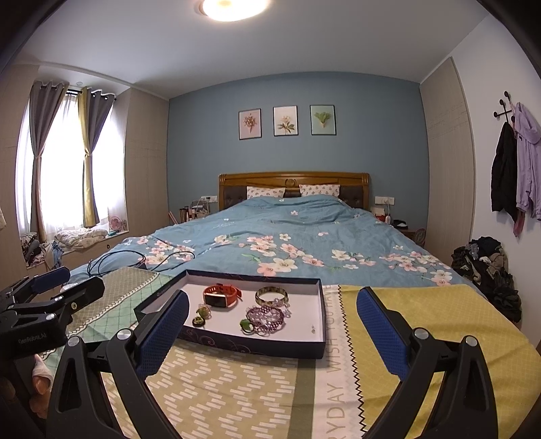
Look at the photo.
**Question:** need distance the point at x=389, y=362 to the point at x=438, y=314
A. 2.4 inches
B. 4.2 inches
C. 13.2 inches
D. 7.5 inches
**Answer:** C

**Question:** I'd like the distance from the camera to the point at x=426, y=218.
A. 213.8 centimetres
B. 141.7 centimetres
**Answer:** A

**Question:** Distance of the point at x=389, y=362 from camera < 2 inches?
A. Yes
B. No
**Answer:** B

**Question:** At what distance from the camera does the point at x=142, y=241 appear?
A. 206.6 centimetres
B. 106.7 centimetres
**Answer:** B

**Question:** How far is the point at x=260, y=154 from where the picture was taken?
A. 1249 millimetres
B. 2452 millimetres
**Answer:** B

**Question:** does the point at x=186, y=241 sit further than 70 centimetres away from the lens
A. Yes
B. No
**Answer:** A

